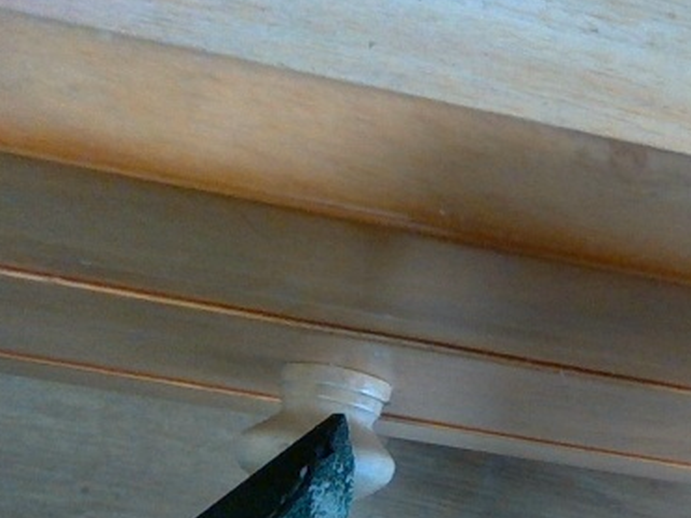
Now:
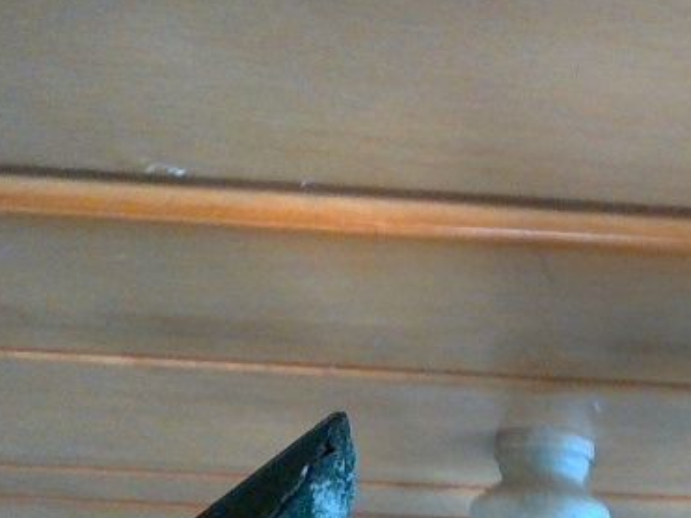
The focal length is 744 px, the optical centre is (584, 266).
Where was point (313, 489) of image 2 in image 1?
on the gripper
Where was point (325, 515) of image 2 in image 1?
on the gripper
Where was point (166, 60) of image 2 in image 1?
out of view
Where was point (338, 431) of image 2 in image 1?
on the gripper
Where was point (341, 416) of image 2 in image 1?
on the gripper
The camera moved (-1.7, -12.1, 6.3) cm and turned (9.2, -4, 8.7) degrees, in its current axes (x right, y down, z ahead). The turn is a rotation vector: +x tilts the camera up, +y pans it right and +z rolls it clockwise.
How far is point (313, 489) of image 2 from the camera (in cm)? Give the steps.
In image 1: it moves with the camera, so can't triangulate
Depth by eye ≈ 8.6 cm
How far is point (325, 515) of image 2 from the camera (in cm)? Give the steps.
In image 1: it moves with the camera, so can't triangulate
Depth by eye ≈ 8.9 cm
